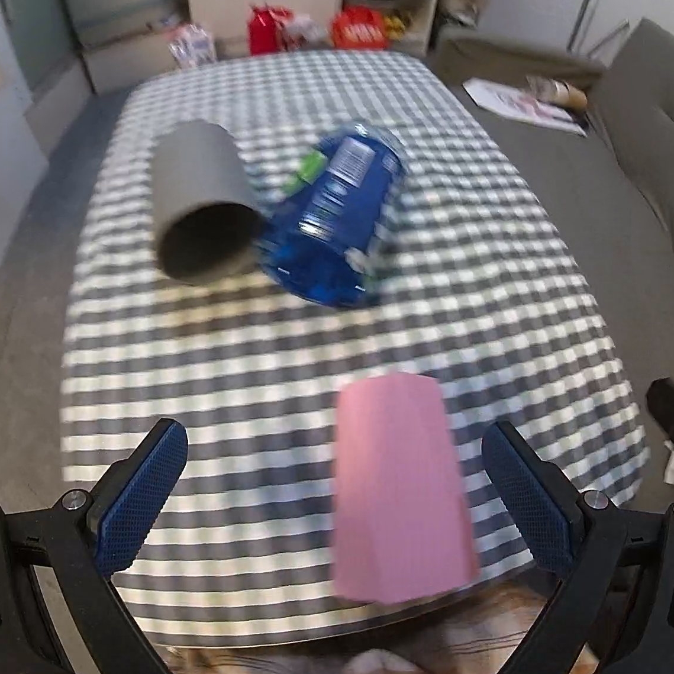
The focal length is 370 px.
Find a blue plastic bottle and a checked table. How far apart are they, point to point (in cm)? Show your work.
Blue plastic bottle: at (337, 223), depth ~ 17.7 cm
Checked table: at (496, 247), depth ~ 25.7 cm
Difference across the image ~ 12.3 cm
Depth difference = 25.7 - 17.7 = 8.0 cm
Distance = sqrt(difference across the image**2 + depth difference**2) = sqrt(12.3**2 + 8.0**2) = 14.7 cm
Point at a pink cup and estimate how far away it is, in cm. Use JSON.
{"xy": [399, 483], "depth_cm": 13.2}
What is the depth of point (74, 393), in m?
0.19
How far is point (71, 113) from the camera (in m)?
1.18
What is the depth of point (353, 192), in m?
0.19
